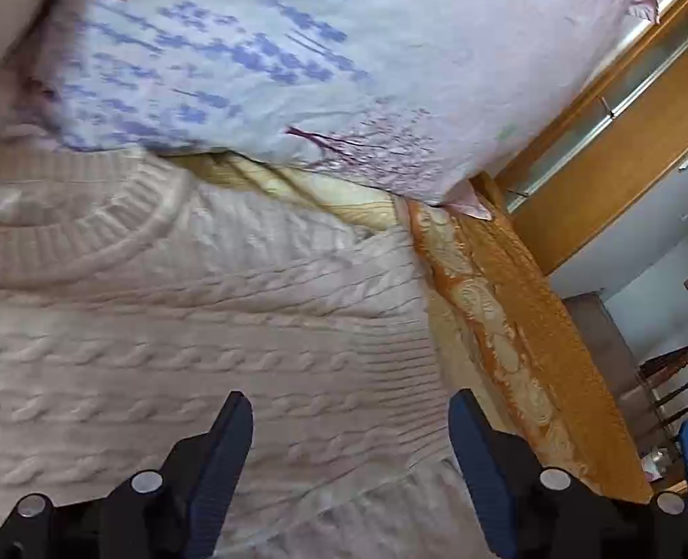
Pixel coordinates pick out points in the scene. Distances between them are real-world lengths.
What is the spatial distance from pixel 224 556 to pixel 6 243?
0.15 m

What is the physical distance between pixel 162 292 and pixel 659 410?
11.189 feet

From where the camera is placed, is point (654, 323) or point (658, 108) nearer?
point (658, 108)

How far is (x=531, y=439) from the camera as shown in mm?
280

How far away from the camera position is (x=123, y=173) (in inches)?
7.70

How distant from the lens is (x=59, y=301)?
0.14 metres

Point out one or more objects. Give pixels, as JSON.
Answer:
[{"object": "cream cable-knit sweater", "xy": [96, 344]}]

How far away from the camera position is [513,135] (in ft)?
1.00

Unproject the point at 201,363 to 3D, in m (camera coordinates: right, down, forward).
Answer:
(-0.060, 0.035, 0.167)

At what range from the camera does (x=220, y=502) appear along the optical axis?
7.9 cm

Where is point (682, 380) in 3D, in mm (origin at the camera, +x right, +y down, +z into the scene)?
(2645, 754, 2394)

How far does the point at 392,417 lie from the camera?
8.08 inches

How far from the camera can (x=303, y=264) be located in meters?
0.23

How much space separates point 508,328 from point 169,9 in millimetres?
356

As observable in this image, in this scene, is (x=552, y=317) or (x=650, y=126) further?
(x=650, y=126)

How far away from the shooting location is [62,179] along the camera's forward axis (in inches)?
6.83

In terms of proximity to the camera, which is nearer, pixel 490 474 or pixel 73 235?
pixel 490 474

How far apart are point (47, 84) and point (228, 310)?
0.528 feet
